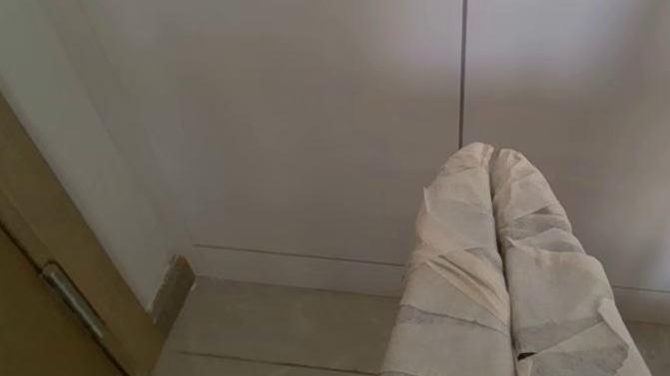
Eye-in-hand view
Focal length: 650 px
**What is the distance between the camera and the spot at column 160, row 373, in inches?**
44.2 in

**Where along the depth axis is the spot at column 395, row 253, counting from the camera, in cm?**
107.6 cm

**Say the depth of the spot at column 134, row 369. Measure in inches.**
42.1 in

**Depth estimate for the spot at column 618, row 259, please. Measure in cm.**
96.8 cm

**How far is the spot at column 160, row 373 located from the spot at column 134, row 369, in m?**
0.063 m

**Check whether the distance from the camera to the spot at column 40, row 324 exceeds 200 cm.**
nope

